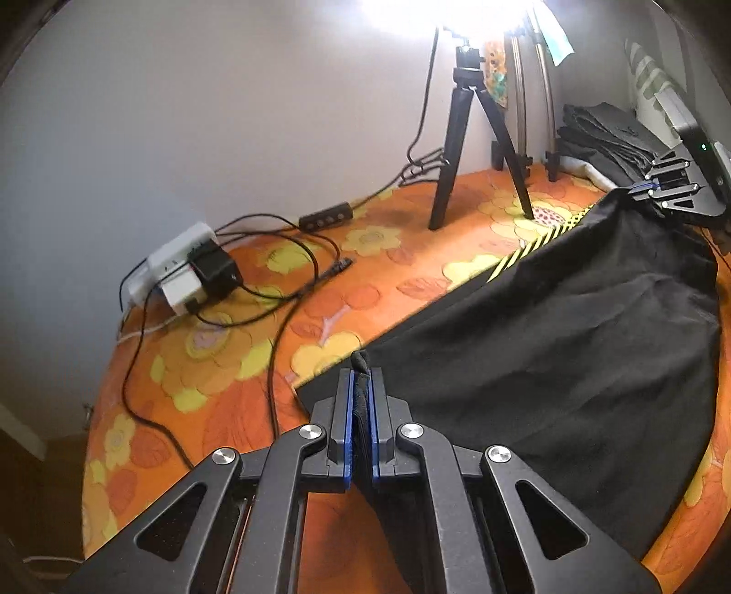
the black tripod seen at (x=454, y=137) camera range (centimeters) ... 23.4
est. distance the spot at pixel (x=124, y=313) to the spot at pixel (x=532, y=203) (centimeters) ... 60.2
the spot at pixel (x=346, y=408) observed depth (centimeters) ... 9.2
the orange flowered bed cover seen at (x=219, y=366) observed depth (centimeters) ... 22.1
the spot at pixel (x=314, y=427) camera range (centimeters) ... 8.0
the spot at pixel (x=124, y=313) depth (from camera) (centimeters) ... 31.4
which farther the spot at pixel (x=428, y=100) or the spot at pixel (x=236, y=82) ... spot at pixel (x=428, y=100)
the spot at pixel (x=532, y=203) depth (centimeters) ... 30.7
